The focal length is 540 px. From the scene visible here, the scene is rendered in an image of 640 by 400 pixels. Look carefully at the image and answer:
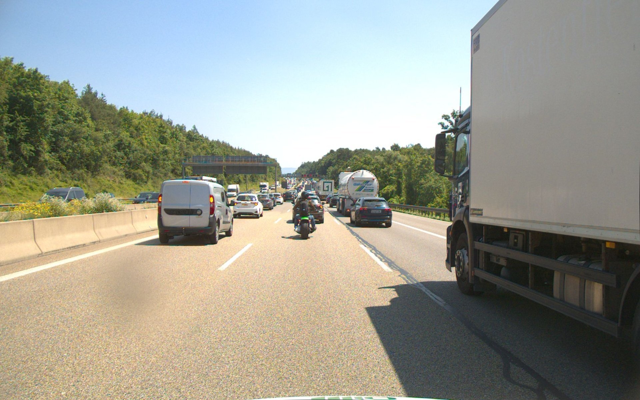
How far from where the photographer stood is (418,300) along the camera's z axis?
26.0 feet

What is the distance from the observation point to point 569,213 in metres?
5.06

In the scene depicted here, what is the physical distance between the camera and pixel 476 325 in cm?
635

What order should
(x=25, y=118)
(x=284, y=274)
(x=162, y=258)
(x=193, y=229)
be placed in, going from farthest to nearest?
(x=25, y=118) → (x=193, y=229) → (x=162, y=258) → (x=284, y=274)

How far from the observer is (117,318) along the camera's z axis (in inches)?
260

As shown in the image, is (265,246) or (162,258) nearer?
(162,258)

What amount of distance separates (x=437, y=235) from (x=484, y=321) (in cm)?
1551

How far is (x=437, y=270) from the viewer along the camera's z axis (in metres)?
11.2

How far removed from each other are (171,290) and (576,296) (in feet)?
19.5

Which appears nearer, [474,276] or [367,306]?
[367,306]

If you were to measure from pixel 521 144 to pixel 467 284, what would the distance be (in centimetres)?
303

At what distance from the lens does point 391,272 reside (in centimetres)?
1094

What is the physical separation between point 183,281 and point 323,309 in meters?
3.32

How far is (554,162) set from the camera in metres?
5.37

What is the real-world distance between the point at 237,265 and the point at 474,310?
5.99m

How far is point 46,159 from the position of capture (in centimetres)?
7133

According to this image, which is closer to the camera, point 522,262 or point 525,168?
point 525,168

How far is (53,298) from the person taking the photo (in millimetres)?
7847

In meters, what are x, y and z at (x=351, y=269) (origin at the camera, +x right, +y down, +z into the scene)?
(0.53, 1.45, 11.17)

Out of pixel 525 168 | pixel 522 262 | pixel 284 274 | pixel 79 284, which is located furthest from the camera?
pixel 284 274

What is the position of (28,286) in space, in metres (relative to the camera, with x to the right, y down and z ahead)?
(-4.85, 1.40, 8.80)

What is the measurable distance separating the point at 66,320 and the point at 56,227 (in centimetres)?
809

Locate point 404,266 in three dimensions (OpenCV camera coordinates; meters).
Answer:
(1.76, 1.48, 11.98)
